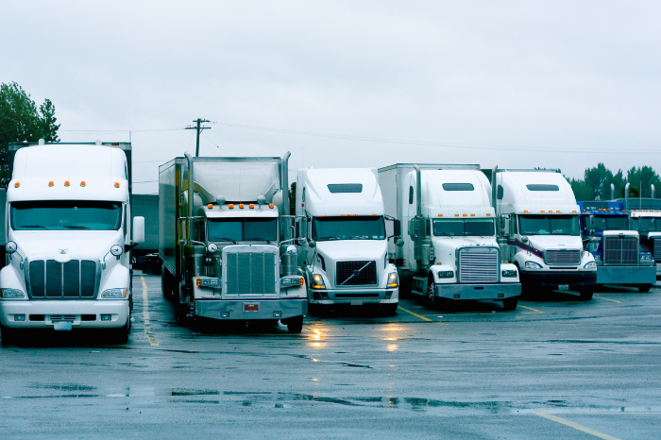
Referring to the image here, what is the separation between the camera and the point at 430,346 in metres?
17.2

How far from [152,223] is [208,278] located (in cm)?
2787

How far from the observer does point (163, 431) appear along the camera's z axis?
8.96m

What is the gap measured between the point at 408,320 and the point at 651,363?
8832 millimetres

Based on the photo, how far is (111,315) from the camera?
16.9 m

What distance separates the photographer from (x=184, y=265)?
69.2 ft

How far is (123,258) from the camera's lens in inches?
715

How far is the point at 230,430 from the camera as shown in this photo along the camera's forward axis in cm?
907

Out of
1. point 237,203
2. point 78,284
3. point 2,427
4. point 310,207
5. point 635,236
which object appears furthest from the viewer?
point 635,236

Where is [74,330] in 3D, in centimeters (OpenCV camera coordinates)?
(-566, 245, 2019)

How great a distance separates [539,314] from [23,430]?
17566 mm

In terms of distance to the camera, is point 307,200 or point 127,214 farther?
point 307,200

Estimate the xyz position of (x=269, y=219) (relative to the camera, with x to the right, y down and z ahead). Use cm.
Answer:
(-135, -1, 2030)

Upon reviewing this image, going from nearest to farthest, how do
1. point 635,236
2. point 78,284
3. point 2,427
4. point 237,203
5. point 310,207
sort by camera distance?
point 2,427 < point 78,284 < point 237,203 < point 310,207 < point 635,236

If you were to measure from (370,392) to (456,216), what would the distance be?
1516 centimetres

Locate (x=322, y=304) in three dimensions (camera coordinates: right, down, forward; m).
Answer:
(-0.21, 2.21, 23.95)

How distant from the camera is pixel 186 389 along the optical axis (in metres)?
11.7

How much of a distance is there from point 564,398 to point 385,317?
41.7 feet

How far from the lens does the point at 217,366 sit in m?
14.1

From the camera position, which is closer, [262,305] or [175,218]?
[262,305]

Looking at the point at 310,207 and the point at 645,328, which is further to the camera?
the point at 310,207

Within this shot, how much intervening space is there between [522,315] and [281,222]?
754cm

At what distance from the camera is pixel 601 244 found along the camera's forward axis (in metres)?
33.0
